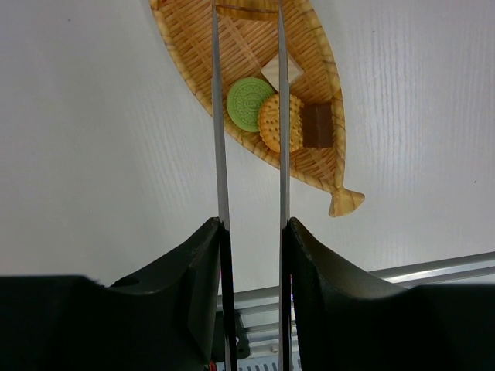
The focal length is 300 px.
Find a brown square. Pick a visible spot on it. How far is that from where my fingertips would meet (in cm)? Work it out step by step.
Where the fingertips would meet: at (253, 225), depth ≈ 14.9 cm
Brown square: at (316, 126), depth ≈ 24.3 cm
Forward = object depth − fingertip depth = 24.3 − 14.9 = 9.4 cm
Right of the fingertips ≈ 5.2 cm
Down from the fingertips ≈ -6.7 cm
Distance = √(forward² + right² + down²) = √(9.4² + 5.2² + (-6.7)²) = 12.7 cm
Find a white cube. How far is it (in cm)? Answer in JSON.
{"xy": [293, 71], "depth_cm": 24.2}
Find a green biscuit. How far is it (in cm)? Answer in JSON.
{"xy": [249, 103], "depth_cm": 24.4}
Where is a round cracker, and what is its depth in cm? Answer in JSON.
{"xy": [270, 124], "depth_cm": 23.8}
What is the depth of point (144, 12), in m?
0.245
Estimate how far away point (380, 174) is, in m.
0.292
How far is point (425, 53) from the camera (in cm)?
25.2
